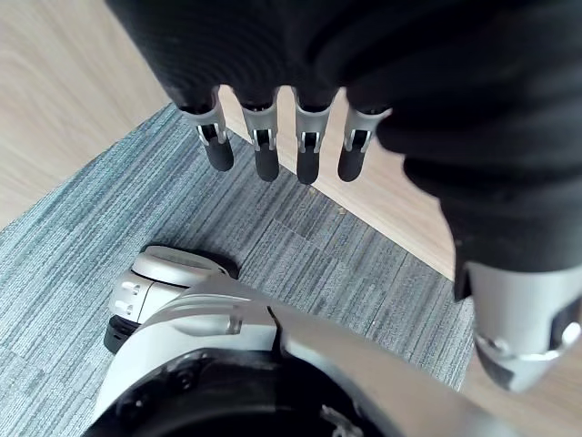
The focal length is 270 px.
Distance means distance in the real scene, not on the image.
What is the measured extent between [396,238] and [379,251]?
5.0cm

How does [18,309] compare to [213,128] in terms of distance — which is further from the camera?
[18,309]

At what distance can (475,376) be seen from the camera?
58.6 centimetres

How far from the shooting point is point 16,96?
326 mm

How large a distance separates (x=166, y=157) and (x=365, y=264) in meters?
0.491

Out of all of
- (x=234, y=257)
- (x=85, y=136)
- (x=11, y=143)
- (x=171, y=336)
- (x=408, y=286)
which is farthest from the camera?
(x=408, y=286)

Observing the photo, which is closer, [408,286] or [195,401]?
[195,401]

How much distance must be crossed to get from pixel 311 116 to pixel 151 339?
11.2 cm

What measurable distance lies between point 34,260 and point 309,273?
1.722 feet

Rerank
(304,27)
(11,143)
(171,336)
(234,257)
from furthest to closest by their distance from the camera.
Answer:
(234,257)
(11,143)
(171,336)
(304,27)

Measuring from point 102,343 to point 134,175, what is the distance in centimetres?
32.7

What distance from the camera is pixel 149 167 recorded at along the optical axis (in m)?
0.576

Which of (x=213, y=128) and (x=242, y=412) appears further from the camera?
(x=213, y=128)

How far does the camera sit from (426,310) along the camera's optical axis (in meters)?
0.644

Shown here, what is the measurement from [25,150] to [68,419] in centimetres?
45.8

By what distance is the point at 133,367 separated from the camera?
0.108 meters

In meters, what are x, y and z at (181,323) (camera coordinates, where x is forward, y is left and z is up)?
(0.115, 0.049, -0.041)

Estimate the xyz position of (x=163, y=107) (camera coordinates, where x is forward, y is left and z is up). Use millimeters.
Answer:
(549, 270, 232)

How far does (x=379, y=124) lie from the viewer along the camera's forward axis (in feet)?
0.189

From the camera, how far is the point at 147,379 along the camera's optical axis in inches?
3.61

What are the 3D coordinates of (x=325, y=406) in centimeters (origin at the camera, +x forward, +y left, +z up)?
(8.5, -0.8, -5.5)

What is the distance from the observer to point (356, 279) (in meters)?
0.623

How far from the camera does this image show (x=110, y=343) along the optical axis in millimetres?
434
